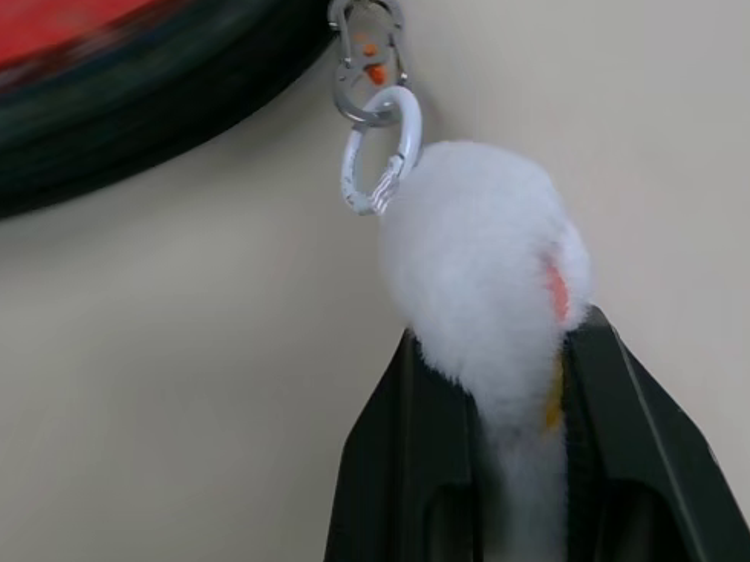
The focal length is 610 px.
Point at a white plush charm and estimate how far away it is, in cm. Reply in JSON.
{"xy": [487, 271], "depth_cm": 6.9}
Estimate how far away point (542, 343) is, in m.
0.069
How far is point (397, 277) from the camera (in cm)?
7.5
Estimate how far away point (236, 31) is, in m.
0.137
